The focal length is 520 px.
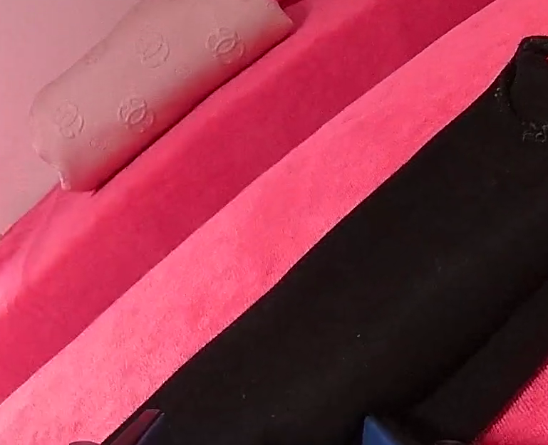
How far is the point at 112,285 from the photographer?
2.694 feet

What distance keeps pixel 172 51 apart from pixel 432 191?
2.413ft

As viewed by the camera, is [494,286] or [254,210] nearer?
[494,286]

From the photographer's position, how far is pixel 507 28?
1.032 feet

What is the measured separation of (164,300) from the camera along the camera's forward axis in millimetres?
343

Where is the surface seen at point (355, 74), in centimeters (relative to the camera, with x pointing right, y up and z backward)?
(12.1, 22.1, -76.6)

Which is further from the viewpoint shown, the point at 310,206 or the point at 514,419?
the point at 310,206

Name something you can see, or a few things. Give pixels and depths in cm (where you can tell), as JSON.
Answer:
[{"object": "pale pillow", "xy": [159, 72], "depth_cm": 83.1}, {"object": "red bed", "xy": [81, 258], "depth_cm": 80.4}, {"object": "black pants", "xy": [402, 286]}]

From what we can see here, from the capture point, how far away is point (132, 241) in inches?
31.71

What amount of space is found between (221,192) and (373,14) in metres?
0.353

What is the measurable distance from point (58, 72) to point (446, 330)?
141.0 cm

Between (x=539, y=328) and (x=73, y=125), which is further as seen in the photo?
(x=73, y=125)

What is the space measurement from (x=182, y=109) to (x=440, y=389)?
30.53 inches

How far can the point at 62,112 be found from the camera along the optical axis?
86.0 centimetres

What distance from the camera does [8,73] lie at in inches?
50.89

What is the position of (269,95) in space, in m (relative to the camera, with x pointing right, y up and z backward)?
(-0.006, 0.186, -0.765)

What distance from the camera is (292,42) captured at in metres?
0.802

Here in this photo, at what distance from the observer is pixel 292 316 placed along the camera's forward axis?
0.172 m
